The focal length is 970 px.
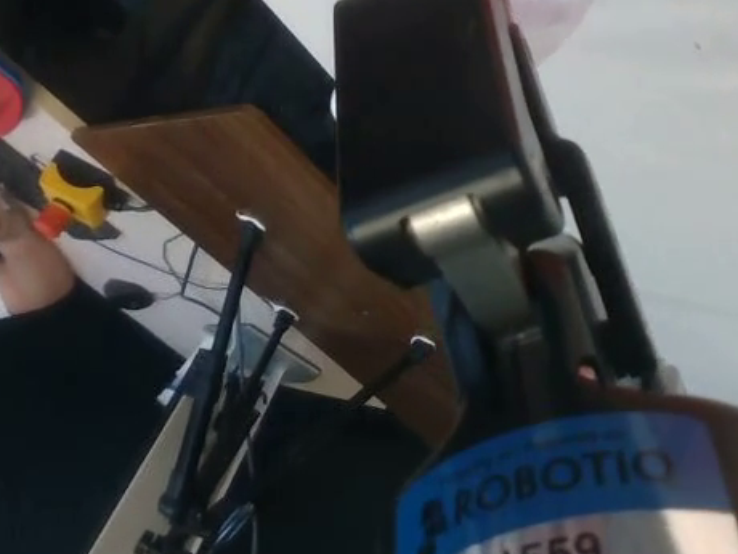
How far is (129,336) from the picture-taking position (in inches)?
87.93

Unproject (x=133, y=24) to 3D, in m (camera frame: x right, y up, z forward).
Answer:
(-0.372, 0.401, 1.571)

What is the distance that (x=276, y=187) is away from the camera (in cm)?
103.7

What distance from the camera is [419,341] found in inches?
47.93

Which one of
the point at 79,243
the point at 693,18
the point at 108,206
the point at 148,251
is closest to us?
the point at 693,18

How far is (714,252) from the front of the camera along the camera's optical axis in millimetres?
665

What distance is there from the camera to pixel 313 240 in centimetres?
111.3

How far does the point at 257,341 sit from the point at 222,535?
51.4 cm

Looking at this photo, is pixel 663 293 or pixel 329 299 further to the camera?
pixel 329 299

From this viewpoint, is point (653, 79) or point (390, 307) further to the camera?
point (390, 307)

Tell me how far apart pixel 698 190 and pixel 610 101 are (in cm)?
8.7

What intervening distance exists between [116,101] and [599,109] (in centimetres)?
127.6

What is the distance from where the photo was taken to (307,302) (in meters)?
1.32

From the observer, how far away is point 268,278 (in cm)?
131.2

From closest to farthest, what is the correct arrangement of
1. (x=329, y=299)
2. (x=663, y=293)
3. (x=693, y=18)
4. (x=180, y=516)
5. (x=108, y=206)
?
(x=693, y=18) < (x=663, y=293) < (x=180, y=516) < (x=329, y=299) < (x=108, y=206)

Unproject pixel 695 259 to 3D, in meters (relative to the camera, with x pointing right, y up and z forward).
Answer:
(0.231, 0.012, 0.682)

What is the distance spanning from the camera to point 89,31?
1654 millimetres

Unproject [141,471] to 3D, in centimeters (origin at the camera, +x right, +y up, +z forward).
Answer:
(-30.8, -26.4, 135.6)

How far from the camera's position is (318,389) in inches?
69.38

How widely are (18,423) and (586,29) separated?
7.205 feet

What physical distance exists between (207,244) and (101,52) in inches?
21.73

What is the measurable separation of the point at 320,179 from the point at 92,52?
87.2 centimetres

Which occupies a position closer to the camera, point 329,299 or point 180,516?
point 180,516
